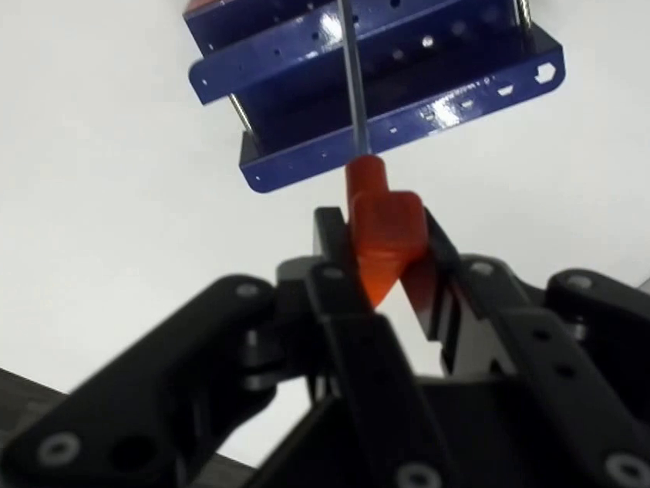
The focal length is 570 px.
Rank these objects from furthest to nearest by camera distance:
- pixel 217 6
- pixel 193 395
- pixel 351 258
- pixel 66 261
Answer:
pixel 66 261
pixel 217 6
pixel 351 258
pixel 193 395

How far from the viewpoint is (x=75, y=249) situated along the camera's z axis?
481mm

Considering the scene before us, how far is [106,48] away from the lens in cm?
38.8

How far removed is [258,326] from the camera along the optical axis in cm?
11.5

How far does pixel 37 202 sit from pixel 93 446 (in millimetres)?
435

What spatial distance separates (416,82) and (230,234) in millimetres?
214

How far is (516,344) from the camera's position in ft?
0.321

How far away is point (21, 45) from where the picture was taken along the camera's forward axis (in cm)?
38.7

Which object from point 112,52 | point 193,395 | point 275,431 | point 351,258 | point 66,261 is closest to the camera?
point 193,395

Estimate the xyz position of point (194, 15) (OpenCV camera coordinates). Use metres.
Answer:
(-0.077, -0.135, 0.329)

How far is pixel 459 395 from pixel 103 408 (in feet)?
0.184

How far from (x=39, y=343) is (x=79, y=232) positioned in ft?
0.487

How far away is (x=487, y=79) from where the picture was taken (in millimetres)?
311

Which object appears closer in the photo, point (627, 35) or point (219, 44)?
point (219, 44)

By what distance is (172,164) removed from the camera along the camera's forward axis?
1.434 ft

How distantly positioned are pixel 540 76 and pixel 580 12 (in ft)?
0.371

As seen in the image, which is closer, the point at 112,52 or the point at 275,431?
the point at 112,52

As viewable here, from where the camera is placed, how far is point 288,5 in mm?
328

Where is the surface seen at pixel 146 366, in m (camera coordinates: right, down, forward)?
(-0.030, 0.021, 0.094)

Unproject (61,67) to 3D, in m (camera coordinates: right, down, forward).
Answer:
(-0.190, -0.127, 0.395)

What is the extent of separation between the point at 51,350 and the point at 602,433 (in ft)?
1.871

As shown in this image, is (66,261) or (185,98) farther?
(66,261)

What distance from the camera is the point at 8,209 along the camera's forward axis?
458mm
